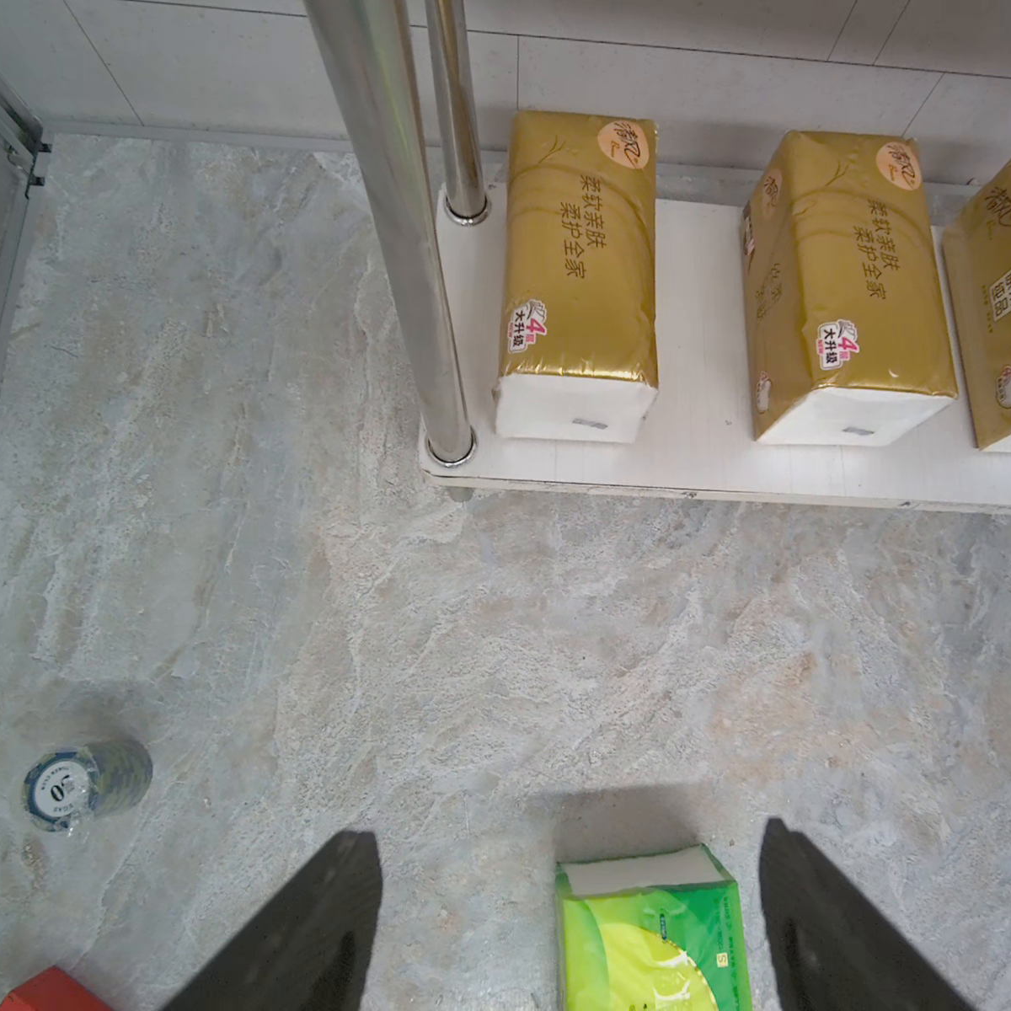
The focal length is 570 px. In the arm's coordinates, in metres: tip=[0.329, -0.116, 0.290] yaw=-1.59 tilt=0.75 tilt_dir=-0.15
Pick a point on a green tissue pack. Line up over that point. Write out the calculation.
Green tissue pack: at (649, 914)
Spot straight below the gripper: (522, 737)
Gap right in the picture ≈ 0.064 m
Gap up in the picture ≈ -0.076 m
Picture right, in the arm's axes = (cos(yaw), sin(yaw)) = (cos(-1.59), sin(-1.59)) = (-0.019, -1.000)
Picture up, in the arm's axes = (-sin(yaw), cos(yaw)) = (1.000, -0.019)
Move = gap right * picture right + gap up * picture up = 0.064 * (-0.019, -1.000) + (-0.076) * (1.000, -0.019) = (-0.077, -0.063) m
New position = tip + move = (0.329, -0.116) + (-0.077, -0.063) = (0.252, -0.179) m
Distance to move = sqrt((-0.077)^2 + (-0.063)^2) = 0.099 m
Lined up to begin with (within 0.02 m)? 0.099 >= 0.02, so no
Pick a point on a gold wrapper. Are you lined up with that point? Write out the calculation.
Gold wrapper: at (581, 191)
Spot straight below the gripper: (522, 737)
Gap right in the picture ≈ 0.020 m
Gap up in the picture ≈ 0.257 m
Picture right, in the arm's axes = (cos(yaw), sin(yaw)) = (cos(-1.59), sin(-1.59)) = (-0.019, -1.000)
Picture up, in the arm's axes = (-sin(yaw), cos(yaw)) = (1.000, -0.019)
Move = gap right * picture right + gap up * picture up = 0.020 * (-0.019, -1.000) + 0.257 * (1.000, -0.019) = (0.257, -0.025) m
New position = tip + move = (0.329, -0.116) + (0.257, -0.025) = (0.586, -0.141) m
Distance to move = sqrt(0.257^2 + (-0.025)^2) = 0.258 m
Lined up (within 0.02 m)? 0.258 >= 0.02, so no
